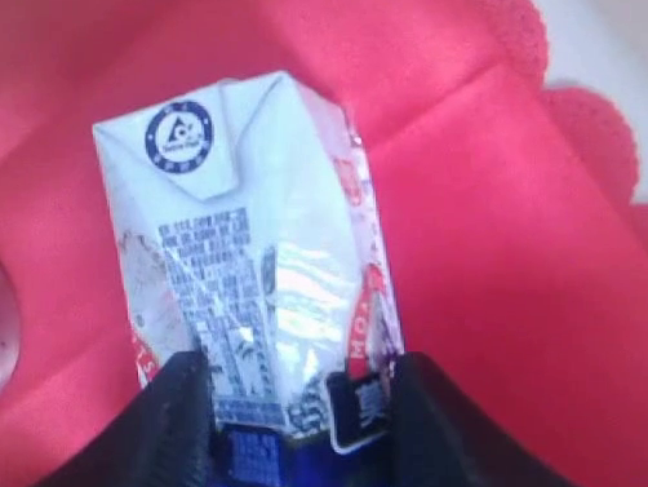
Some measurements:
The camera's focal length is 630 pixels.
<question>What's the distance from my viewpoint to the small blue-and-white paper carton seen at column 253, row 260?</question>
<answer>10.2 cm or so.</answer>
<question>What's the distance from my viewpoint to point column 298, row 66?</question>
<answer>14.8 cm or so.</answer>
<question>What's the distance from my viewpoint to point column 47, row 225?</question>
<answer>15.8 cm or so.</answer>
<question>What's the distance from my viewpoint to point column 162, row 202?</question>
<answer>10.7 cm or so.</answer>
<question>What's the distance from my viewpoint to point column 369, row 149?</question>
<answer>14.9 cm or so.</answer>
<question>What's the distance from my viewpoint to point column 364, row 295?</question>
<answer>11.0 cm or so.</answer>
